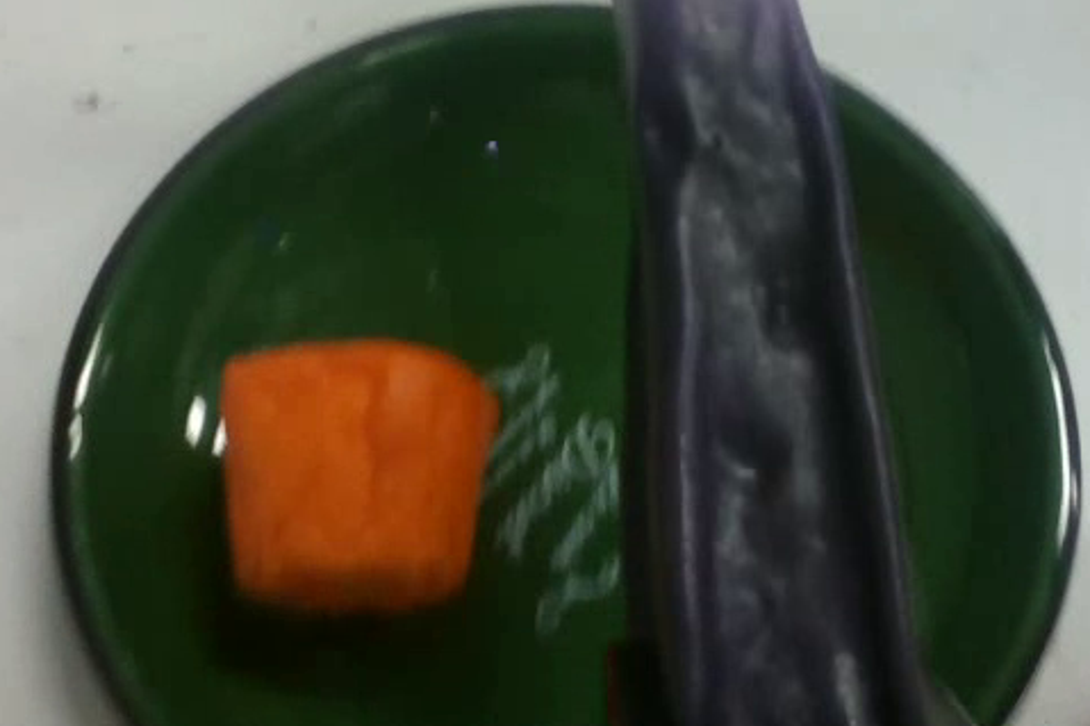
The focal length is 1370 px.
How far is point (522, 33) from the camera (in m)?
0.328
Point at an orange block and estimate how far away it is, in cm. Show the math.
Location: (356, 474)
Endpoints: (359, 340), (359, 613)
Span in pixels = 613 - 340 = 273 px
Actual span ≈ 6.0 cm
Depth = focal length * actual span / span in pixels = 1370 * 6.0 / 273 = 30.1 cm
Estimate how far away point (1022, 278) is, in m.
0.314
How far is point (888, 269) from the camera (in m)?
0.328
